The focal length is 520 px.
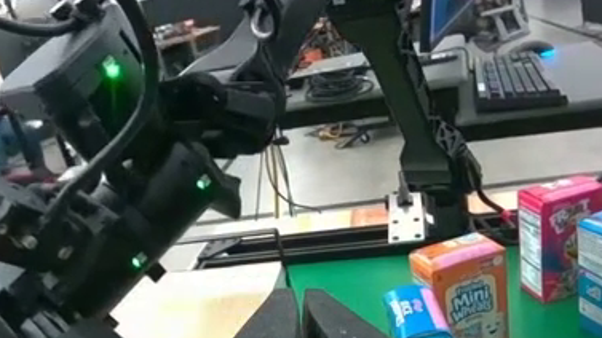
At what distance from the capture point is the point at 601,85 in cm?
111.0

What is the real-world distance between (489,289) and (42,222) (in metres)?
0.389

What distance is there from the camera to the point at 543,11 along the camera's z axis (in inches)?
242.49

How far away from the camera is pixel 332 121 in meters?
1.165

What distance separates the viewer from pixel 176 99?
0.299 meters

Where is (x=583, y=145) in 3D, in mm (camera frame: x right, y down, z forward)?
(1684, -129, 3286)

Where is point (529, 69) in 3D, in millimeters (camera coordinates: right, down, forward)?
(507, -220, 1234)

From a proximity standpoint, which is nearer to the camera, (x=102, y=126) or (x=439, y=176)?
(x=102, y=126)

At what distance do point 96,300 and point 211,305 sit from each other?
0.526 ft

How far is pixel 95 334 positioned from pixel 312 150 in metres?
4.190

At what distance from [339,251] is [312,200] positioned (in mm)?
2616

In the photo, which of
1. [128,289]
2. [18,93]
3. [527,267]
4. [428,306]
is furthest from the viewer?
[527,267]

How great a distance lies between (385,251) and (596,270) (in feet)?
0.962

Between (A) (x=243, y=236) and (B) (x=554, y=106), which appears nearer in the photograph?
(A) (x=243, y=236)

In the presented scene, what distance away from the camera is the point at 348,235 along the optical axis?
2.592 ft

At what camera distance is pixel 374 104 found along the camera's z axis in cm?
111.2

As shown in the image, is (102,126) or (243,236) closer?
(102,126)

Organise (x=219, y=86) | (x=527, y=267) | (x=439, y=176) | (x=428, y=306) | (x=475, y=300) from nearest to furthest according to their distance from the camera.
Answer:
1. (x=219, y=86)
2. (x=428, y=306)
3. (x=475, y=300)
4. (x=527, y=267)
5. (x=439, y=176)

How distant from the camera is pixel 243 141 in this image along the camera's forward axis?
334mm

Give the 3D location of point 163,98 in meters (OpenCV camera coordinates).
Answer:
(-0.078, -0.040, 0.293)

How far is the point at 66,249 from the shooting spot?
24.2cm

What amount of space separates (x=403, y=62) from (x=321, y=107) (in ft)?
1.921

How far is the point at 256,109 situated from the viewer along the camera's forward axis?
0.329 meters
